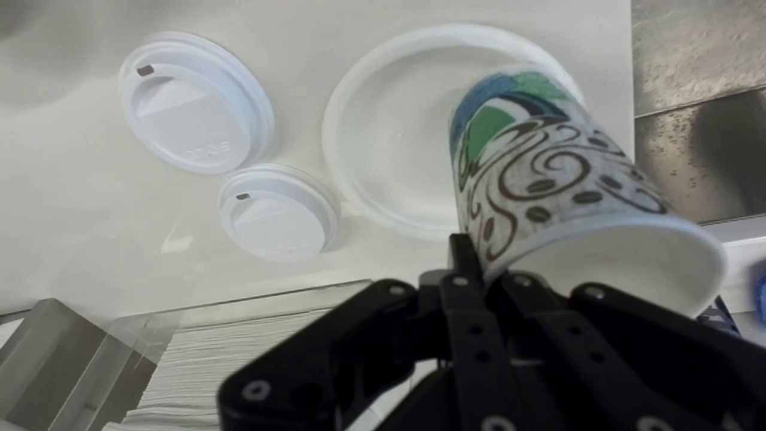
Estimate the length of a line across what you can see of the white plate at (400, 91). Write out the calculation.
Physical size ≈ 13.9 cm
Opposite edges: (352, 203), (515, 34)
Apparent size = √((515 − 352)² + (203 − 34)²) = 235 px
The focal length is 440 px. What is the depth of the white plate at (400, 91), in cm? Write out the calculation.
Depth = focal length × physical size / apparent size = 440 × 13.9 / 235 = 26.0 cm
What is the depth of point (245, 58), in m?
0.240
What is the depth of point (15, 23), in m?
0.239
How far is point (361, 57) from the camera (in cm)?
23.1
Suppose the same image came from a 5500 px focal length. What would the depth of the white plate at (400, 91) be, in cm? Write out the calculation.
Depth = focal length × physical size / apparent size = 5500 × 13.9 / 235 = 325.3 cm
